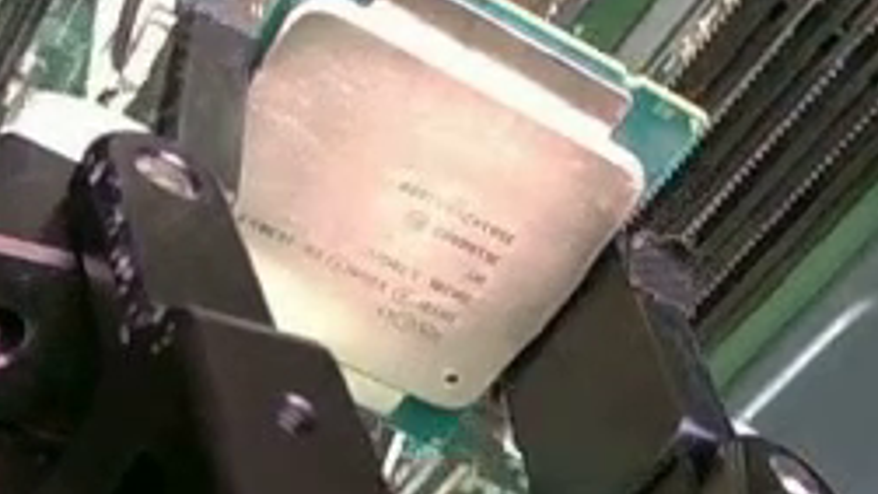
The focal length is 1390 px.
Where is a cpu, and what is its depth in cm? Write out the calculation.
Pixel: (442, 225)
Edges: (248, 82), (581, 275)
Span in pixels = √((581 - 248)² + (275 - 82)²) = 385 px
Physical span ≈ 4.2 cm
Depth = focal length · physical span / span in pixels = 1390 · 4.2 / 385 = 15.2 cm
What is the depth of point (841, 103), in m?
0.207
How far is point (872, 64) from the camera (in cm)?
20.4
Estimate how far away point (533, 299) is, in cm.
15.3
